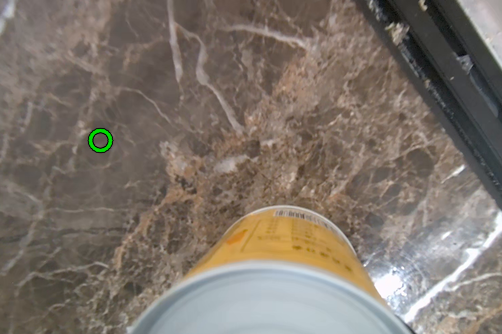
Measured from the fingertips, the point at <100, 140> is 115 mm away.
